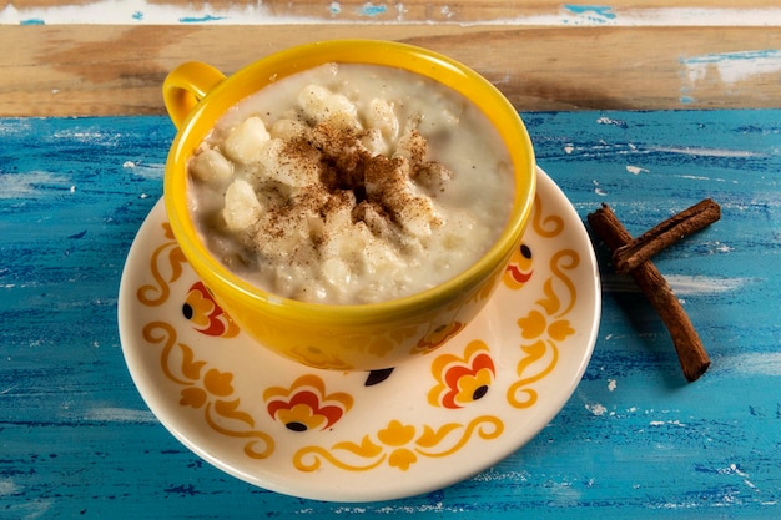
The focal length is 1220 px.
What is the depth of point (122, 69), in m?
0.528
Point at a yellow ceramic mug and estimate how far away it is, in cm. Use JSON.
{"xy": [318, 319], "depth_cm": 34.8}
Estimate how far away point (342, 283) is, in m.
0.366
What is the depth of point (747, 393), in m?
0.408
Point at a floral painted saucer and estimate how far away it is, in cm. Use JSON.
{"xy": [366, 407], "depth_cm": 38.4}
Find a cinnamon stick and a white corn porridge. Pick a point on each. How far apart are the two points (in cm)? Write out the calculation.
Cinnamon stick: at (656, 296), depth ≈ 42.3 cm
White corn porridge: at (351, 186), depth ≈ 39.6 cm
Gap across the image ≈ 11.1 cm
Depth gap = 42.3 − 39.6 = 2.7 cm
Total distance = √(gap across the image² + depth gap²) = √(11.1² + 2.7²) = 11.4 cm
